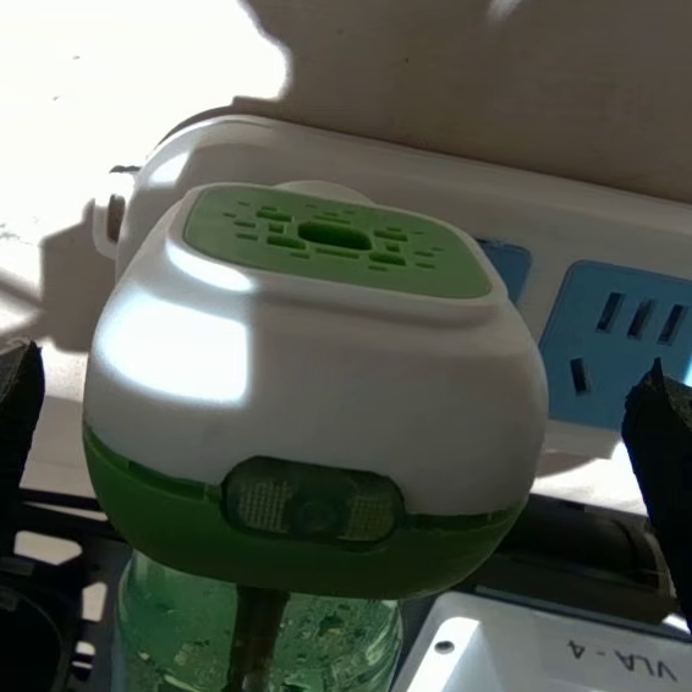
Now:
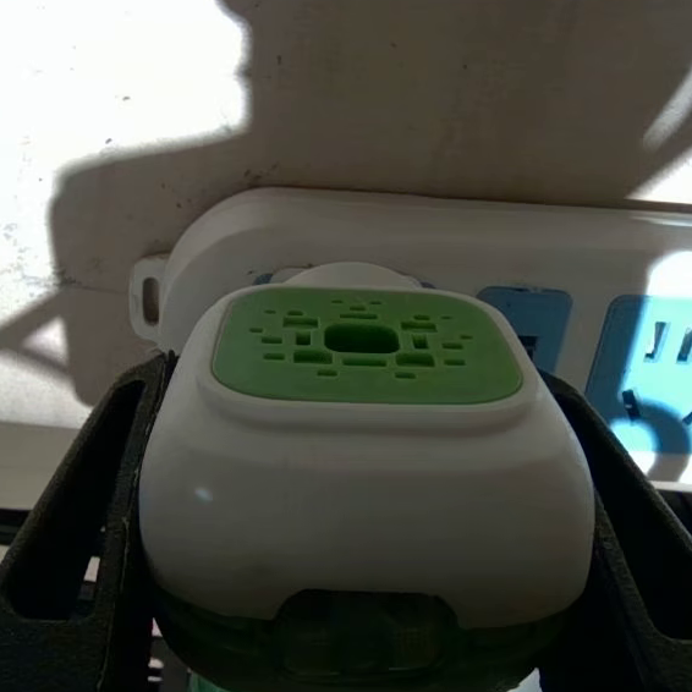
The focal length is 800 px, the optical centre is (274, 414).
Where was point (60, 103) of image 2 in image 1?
[12, 56]
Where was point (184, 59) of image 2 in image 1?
[135, 25]
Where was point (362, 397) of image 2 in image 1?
moved
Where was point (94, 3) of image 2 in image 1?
out of view
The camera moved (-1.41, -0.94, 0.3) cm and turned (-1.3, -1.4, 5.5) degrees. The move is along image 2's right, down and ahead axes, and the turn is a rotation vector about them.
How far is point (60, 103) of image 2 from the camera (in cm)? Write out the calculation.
Match in image 1: (12, 56)
Lens distortion: small
With the camera's turn undone = (12, 56) rotated by (1.3, 1.4, -5.5) degrees = (-3, 63)
Disparity in x = -3 − 60 = -63 px
Pixels from centre = -3 − 274 = -277 px
Depth = (focal length × move right − pixels from centre × move ahead) ÷ disparity = (800 × (-1.41) − (-277) × 0.3) ÷ (-63) = (-1128 − (-83.1)) ÷ (-63) = -1044.9 ÷ (-63) = 16.6 cm
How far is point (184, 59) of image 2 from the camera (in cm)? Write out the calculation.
Match in image 1: (135, 25)
Lens distortion: small
With the camera's turn undone = (135, 25) rotated by (1.3, 1.4, -5.5) degrees = (116, 19)
Disparity in x = 116 − 184 = -68 px
Pixels from centre = 116 − 274 = -158 px
Depth = (focal length × move right − pixels from centre × move ahead) ÷ disparity = (800 × (-1.41) − (-158) × 0.3) ÷ (-68) = (-1128 − (-47.4)) ÷ (-68) = -1080.6 ÷ (-68) = 15.9 cm
